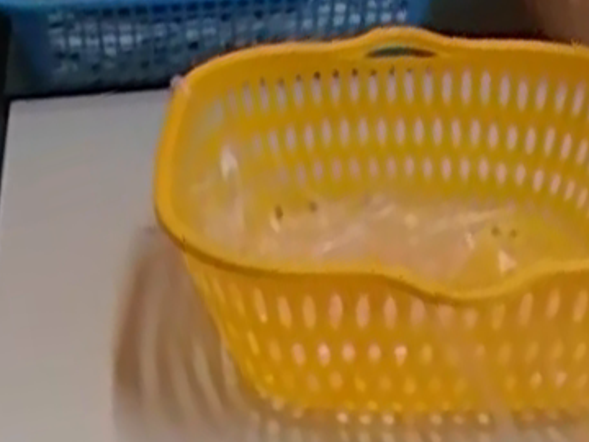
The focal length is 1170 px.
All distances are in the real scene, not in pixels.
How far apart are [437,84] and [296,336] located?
0.19m

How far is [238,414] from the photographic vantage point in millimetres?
424

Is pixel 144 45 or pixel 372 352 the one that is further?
pixel 144 45

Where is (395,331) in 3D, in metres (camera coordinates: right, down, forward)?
(0.032, 0.035, 0.379)

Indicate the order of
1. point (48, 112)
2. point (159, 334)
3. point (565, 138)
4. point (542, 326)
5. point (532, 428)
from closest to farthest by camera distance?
point (542, 326) < point (532, 428) < point (159, 334) < point (565, 138) < point (48, 112)

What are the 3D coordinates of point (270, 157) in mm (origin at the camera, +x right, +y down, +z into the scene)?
(-11, -29, 535)

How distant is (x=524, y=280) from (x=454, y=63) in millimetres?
202

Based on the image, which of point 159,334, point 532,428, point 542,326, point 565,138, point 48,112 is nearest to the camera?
point 542,326

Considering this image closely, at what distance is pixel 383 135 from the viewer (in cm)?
54.0

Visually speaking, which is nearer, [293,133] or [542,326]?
[542,326]

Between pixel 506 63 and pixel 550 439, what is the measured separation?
188 millimetres

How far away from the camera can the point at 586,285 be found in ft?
1.20

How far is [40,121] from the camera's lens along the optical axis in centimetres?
68.9

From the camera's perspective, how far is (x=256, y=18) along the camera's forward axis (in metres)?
0.70

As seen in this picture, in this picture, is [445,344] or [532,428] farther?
[532,428]

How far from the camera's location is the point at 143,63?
706mm

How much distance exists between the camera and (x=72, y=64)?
27.45 inches

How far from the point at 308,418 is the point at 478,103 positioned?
184mm

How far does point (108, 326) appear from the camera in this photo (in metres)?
0.48

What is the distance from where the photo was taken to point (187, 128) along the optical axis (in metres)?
0.47

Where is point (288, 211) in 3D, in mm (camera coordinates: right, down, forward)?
(-3, -4, 540)

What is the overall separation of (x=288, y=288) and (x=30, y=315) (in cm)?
16.9
